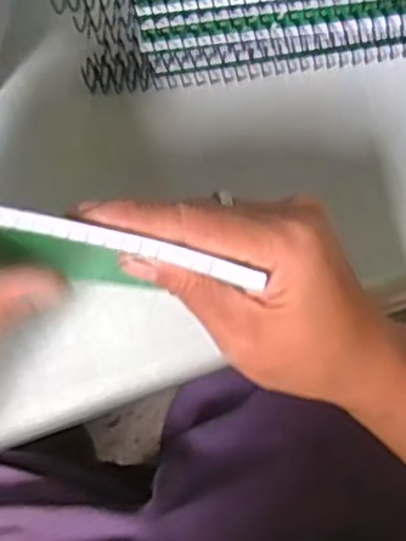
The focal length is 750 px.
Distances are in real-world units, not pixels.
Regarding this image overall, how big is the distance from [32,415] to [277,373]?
0.116 metres

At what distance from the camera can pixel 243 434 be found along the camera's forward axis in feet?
1.606

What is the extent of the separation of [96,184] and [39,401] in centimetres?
10.4

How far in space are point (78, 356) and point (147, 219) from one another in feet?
0.332

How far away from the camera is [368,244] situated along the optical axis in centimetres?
34.9

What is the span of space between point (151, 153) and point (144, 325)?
0.083 metres

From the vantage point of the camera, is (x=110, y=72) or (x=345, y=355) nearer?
(x=345, y=355)

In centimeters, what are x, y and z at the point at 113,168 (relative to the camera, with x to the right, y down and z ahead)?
(-4.3, -4.9, 35.7)

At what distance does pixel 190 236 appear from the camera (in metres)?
0.259

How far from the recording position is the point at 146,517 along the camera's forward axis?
1.577 feet

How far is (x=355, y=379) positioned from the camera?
0.291 m

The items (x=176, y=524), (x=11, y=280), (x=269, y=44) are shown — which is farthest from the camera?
(x=176, y=524)

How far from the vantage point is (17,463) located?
1.801 ft

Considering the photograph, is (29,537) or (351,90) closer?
(351,90)

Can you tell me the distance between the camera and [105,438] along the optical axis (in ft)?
3.796

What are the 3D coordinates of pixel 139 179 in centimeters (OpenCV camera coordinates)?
(-3.0, -4.3, 35.5)

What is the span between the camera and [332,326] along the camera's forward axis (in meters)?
0.276

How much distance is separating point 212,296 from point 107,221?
4.9 centimetres

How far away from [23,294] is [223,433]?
10.26 inches

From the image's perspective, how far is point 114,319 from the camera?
1.105ft

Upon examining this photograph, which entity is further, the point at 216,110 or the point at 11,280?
the point at 216,110

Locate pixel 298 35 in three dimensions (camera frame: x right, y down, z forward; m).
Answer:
(0.043, -0.106, 0.338)

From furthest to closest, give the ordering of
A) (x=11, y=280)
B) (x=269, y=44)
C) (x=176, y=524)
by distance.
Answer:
(x=176, y=524)
(x=269, y=44)
(x=11, y=280)
